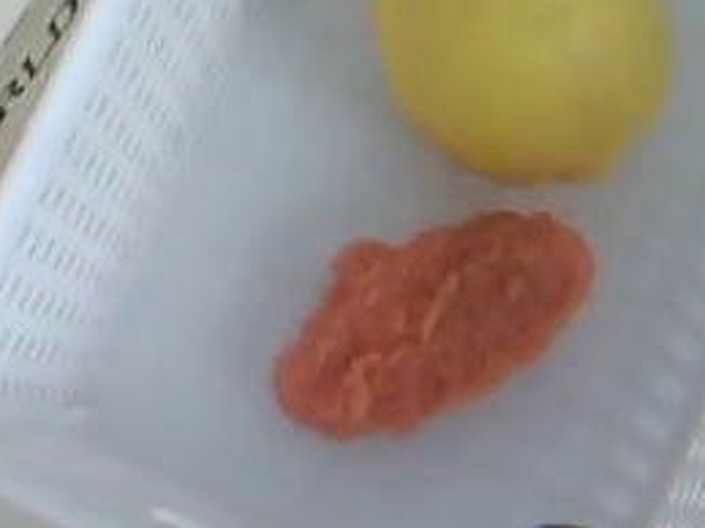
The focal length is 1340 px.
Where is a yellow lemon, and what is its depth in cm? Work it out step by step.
Pixel: (523, 17)
Opposite edges: (376, 23), (670, 23)
Size in pixels = 670 - 376 = 294 px
Actual size ≈ 5.7 cm
Depth = focal length · actual size / size in pixels = 1340 · 5.7 / 294 = 26.0 cm
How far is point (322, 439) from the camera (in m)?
0.30
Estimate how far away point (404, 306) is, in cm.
27.9
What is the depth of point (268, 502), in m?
0.30
